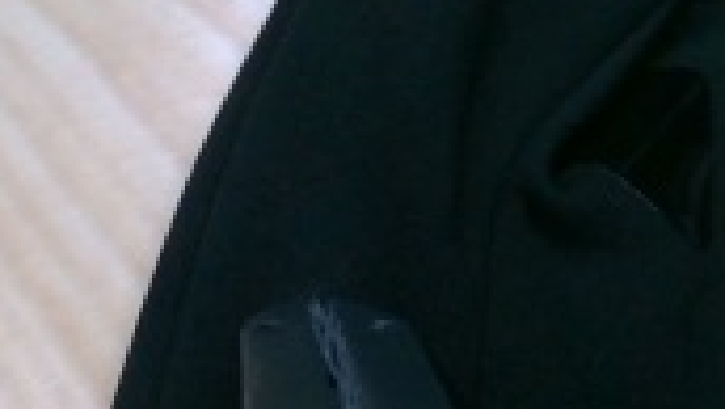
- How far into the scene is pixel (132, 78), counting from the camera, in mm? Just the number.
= 141
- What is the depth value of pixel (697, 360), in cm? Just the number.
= 10.4
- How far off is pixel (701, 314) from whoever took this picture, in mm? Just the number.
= 107
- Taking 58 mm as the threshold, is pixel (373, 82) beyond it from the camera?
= Yes.
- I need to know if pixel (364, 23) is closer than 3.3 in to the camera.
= No.
